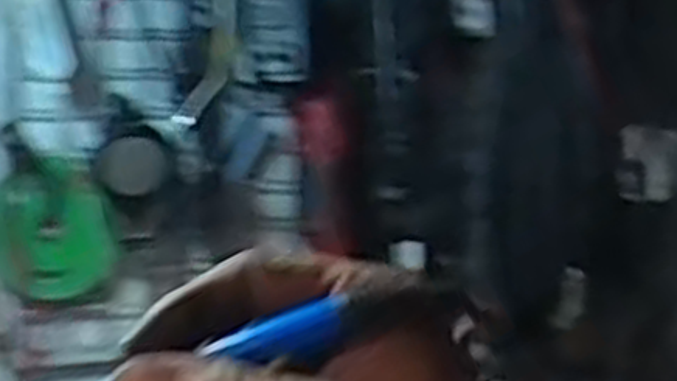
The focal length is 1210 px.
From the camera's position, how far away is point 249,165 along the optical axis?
94.1 cm

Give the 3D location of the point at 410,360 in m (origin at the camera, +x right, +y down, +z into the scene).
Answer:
(0.020, 0.047, 0.343)

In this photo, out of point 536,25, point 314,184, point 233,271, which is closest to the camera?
point 233,271

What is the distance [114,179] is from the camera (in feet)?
2.759

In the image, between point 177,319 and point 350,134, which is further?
point 350,134

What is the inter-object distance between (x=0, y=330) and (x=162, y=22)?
0.816ft

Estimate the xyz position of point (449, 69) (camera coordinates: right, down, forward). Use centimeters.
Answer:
(8.1, -8.8, 88.4)

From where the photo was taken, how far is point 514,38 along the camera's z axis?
81.5 cm

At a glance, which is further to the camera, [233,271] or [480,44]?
[480,44]

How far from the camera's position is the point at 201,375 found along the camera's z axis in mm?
330

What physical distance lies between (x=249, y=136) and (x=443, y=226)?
16.8 cm

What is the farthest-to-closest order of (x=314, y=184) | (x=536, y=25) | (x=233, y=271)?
(x=314, y=184) > (x=536, y=25) > (x=233, y=271)

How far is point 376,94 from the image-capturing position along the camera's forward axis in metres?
0.808

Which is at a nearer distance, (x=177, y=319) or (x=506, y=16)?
(x=177, y=319)

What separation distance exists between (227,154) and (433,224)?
0.550 ft

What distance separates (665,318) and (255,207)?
0.314 meters

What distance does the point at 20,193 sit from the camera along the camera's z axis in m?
0.853

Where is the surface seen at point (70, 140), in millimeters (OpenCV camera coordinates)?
(-193, -35, 859)

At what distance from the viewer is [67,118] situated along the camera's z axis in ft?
2.799

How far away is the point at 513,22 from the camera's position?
31.91 inches

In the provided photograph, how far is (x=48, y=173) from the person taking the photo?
859 millimetres

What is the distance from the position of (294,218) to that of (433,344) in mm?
606

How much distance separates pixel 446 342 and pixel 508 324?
514 mm
